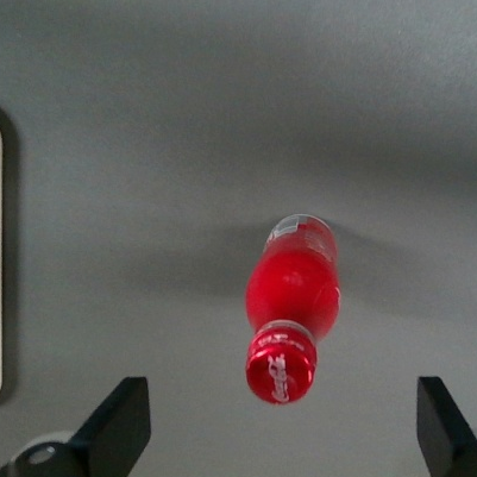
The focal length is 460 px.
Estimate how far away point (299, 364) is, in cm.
17.1
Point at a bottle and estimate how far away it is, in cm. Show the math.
Location: (292, 293)
Endpoints: (246, 309), (338, 309)
Apparent size = 338 - 246 = 92 px
Real size ≈ 4.6 cm
Depth = focal length * real size / apparent size = 460 * 4.6 / 92 = 23.0 cm
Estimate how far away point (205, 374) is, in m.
0.377
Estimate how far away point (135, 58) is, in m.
0.324
